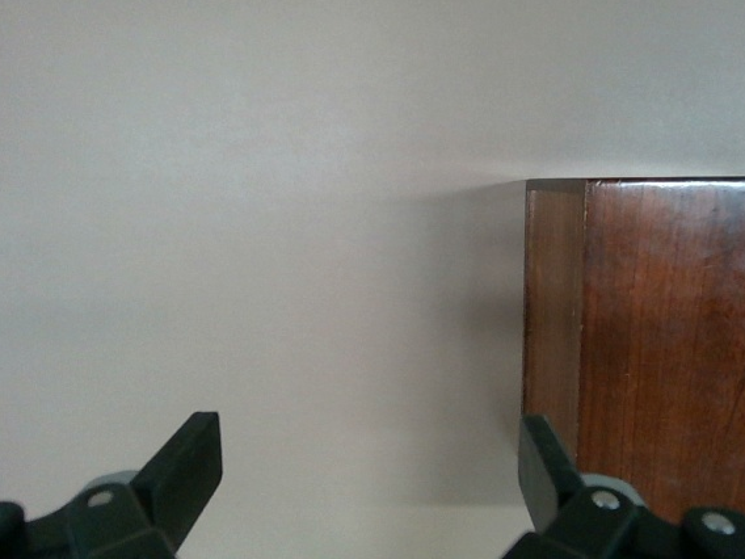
Which way is the box located at column 687, row 348 from the fingertips, left or right, and how far in centimeters?
=> Approximately 23.1 cm to the right.
If we only count the gripper's forward direction, how far is the box located at column 687, row 348 from the fingertips in centimeters?
=> 22.4 cm or so.
